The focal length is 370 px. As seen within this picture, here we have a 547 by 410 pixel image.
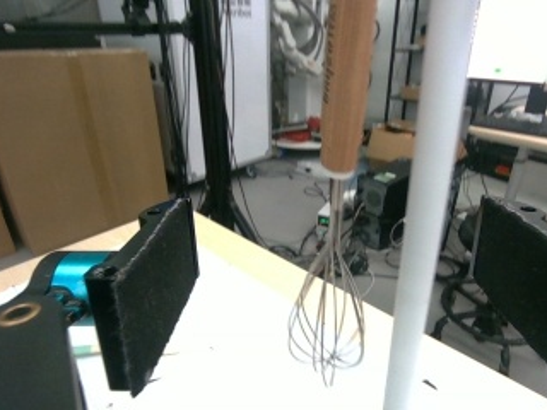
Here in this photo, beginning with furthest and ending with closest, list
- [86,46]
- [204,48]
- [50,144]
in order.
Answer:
[86,46], [50,144], [204,48]

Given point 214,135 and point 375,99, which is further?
point 375,99

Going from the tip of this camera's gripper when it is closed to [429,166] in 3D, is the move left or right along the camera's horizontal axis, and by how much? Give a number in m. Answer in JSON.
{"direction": "right", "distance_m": 0.053}

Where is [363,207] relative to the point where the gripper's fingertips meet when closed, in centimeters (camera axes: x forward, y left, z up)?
(165.1, -41.7, -0.6)

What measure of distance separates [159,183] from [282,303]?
5.916 feet

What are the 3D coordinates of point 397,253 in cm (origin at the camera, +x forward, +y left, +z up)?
(179.4, -61.2, -24.0)

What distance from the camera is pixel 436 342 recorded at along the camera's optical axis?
1.536 ft

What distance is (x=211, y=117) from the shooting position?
1.482m

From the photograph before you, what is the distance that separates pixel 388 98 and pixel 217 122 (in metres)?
2.102

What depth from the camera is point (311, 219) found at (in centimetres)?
212.6

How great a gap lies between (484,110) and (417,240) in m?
2.955

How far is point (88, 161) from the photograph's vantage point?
6.159 ft

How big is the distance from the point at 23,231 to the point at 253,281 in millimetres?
1645

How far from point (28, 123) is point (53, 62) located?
0.952ft

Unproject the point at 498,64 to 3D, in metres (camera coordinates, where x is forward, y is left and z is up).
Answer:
(1.406, -0.890, 0.559)

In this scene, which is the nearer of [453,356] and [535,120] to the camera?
[453,356]

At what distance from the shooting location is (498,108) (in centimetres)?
154.0

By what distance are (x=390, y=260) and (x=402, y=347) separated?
5.385ft

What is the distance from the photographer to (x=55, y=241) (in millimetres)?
1882

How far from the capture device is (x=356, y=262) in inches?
65.81

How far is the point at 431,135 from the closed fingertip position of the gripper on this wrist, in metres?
0.077

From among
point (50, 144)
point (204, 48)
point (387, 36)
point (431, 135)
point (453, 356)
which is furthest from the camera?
point (387, 36)

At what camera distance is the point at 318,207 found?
7.438 feet

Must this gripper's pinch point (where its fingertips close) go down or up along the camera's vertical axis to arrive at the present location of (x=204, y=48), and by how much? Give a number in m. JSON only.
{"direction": "up", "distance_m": 0.578}

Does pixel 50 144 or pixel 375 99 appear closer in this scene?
pixel 50 144

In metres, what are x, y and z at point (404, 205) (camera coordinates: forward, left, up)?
(1.747, -0.629, -0.004)

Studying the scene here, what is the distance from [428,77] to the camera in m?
0.153
